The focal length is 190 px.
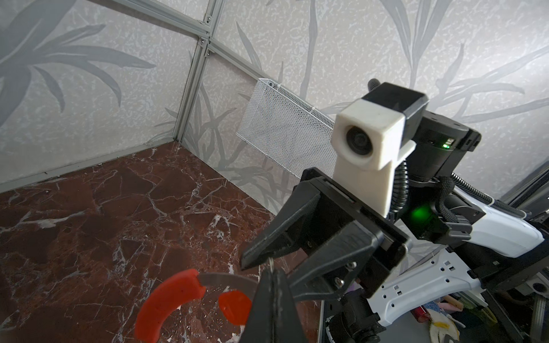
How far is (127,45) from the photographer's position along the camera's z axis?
46.9cm

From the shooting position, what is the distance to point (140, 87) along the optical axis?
56.0cm

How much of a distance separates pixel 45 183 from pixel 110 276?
0.26m

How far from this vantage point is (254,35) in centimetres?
61.3

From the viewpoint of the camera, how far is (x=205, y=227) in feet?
1.76

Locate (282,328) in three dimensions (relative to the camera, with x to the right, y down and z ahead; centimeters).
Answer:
(0.3, 4.7, 6.1)

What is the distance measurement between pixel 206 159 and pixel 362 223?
2.554 ft

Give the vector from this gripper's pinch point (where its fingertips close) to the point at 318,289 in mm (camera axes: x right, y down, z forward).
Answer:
(35, 31, 49)

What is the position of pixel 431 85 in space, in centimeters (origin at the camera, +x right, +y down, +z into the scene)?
(43.3, -21.9, 52.5)

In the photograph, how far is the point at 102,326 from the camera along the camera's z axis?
0.31m

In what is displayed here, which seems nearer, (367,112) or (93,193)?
(367,112)

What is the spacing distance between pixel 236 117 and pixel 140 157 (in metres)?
0.34

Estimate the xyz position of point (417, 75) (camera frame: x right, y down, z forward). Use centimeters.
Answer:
(39.5, -24.4, 52.8)

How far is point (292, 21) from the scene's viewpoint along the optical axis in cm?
57.3

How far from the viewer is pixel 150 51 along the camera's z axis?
525mm

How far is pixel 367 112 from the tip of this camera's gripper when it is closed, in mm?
98

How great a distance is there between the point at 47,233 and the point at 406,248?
56.6cm

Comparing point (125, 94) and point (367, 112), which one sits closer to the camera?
point (367, 112)

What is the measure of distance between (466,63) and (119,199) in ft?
3.05

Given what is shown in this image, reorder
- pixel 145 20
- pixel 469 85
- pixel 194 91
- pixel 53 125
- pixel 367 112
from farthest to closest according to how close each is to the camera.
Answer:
pixel 194 91
pixel 469 85
pixel 145 20
pixel 53 125
pixel 367 112

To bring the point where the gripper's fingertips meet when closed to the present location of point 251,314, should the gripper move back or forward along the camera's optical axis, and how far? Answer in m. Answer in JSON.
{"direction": "back", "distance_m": 0.028}

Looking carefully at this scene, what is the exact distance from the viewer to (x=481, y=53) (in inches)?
18.72

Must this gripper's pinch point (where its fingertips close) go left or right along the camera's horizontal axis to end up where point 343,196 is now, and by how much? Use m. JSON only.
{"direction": "right", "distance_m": 0.059}

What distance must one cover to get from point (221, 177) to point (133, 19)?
18.76 inches

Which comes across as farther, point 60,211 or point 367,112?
point 60,211

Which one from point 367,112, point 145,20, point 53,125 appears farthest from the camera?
point 145,20

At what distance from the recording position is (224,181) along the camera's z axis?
2.393 feet
